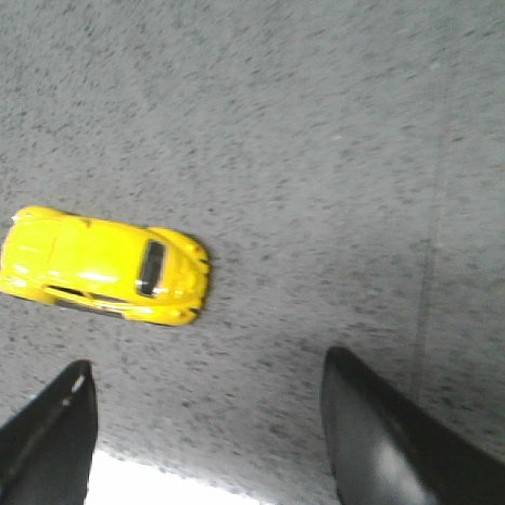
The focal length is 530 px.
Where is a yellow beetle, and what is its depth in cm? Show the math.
Location: (66, 260)
Opposite edges: (2, 248), (206, 284)
Size in the image = √((206 - 2)² + (284 - 248)²) = 207 px
Real size ≈ 10.1 cm
Depth = focal length · real size / size in the image = 530 · 10.1 / 207 = 25.9 cm
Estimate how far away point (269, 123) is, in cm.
29.1
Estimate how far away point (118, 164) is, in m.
0.299
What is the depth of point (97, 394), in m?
0.263
